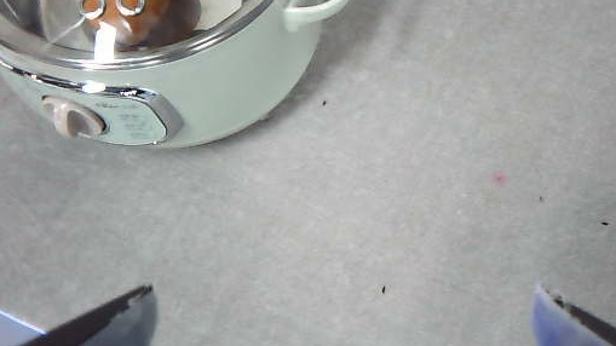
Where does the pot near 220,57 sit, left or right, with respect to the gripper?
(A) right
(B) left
(B)
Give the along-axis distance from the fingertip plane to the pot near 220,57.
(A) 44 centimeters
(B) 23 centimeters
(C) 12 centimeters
(B)
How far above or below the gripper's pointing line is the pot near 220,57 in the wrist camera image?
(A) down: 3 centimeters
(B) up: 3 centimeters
(B)
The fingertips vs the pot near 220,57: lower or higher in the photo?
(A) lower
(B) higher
(A)
